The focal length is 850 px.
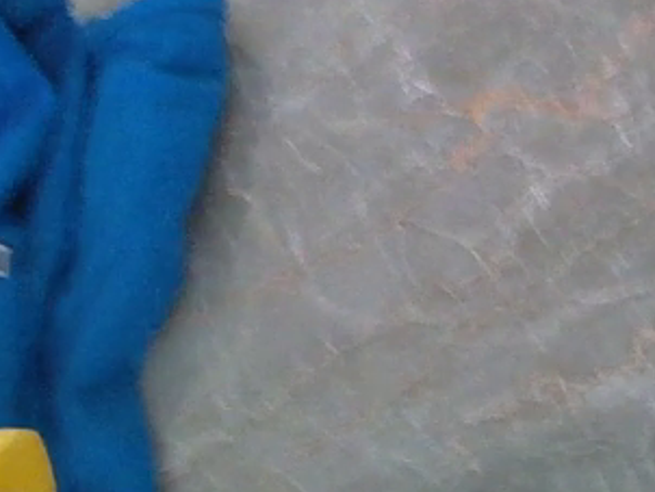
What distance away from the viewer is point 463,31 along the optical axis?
9.57 inches

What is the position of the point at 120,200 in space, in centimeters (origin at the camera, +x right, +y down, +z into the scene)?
(-4.9, -1.2, 21.7)

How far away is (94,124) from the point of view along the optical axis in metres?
0.232

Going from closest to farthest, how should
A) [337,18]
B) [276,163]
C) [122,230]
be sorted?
[122,230] < [276,163] < [337,18]

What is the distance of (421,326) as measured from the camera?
0.623ft

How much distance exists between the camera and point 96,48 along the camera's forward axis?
0.811ft

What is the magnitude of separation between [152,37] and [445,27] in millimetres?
83

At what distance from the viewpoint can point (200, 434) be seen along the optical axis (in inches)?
7.63

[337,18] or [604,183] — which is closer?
[604,183]

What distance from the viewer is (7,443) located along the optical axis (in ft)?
0.316

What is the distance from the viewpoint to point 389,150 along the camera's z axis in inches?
8.84

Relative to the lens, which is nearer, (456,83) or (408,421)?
(408,421)

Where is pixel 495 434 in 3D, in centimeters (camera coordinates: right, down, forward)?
(3.4, 3.7, 17.0)

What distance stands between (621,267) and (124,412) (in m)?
0.111

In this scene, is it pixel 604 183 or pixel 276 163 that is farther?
pixel 276 163

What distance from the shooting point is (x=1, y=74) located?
230 millimetres

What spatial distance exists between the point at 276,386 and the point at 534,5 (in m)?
0.132

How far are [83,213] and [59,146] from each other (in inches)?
0.88

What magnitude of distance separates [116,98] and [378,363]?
0.101 meters

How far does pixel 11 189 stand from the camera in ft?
0.711

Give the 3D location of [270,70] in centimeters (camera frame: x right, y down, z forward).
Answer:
(-1.7, -5.4, 26.0)

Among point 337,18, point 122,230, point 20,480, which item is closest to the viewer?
point 20,480
